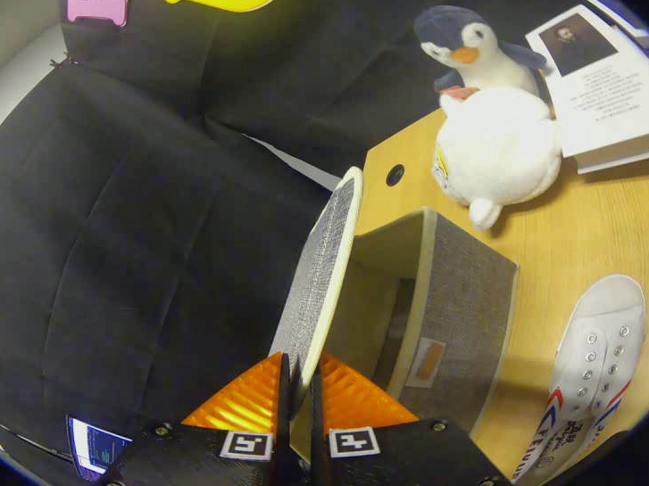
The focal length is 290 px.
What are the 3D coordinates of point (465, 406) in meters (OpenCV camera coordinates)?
(0.136, 0.175, 0.210)

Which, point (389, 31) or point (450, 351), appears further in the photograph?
point (389, 31)

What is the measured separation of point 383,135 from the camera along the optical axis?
774 mm

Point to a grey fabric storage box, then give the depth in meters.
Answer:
(465,306), 0.210 meters

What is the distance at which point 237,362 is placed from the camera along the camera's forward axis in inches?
34.86

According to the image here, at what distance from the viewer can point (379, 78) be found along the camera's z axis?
574 millimetres

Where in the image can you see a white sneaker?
(590, 368)

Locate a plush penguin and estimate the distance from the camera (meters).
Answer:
(478, 52), 0.234 meters

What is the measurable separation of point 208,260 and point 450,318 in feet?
2.779

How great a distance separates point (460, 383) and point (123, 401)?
102.7 cm

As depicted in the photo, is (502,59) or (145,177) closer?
(502,59)

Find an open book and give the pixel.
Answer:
[612, 92]

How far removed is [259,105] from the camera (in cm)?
82.0

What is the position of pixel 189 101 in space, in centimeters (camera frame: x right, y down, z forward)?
(-48.9, -60.6, 88.3)

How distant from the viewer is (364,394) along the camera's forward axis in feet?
0.329

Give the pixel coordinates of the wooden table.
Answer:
(639, 217)

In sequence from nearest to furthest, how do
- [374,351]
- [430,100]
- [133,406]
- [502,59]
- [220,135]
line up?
[502,59] < [374,351] < [430,100] < [133,406] < [220,135]

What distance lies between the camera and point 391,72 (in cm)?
54.5

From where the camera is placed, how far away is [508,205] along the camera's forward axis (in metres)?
0.328

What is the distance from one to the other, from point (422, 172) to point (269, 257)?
631 millimetres

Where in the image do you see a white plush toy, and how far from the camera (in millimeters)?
[496, 150], 256 millimeters

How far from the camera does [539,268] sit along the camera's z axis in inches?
10.19

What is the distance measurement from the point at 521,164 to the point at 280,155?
995mm
